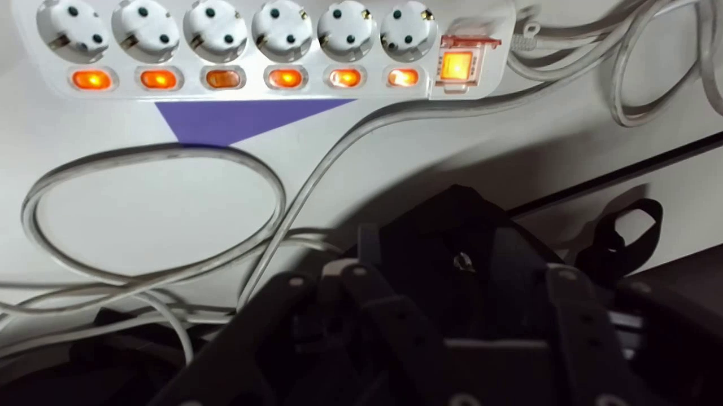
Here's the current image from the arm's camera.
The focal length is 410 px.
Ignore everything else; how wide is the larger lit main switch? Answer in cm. ~2.2 centimetres
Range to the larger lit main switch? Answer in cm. ~29.8 centimetres
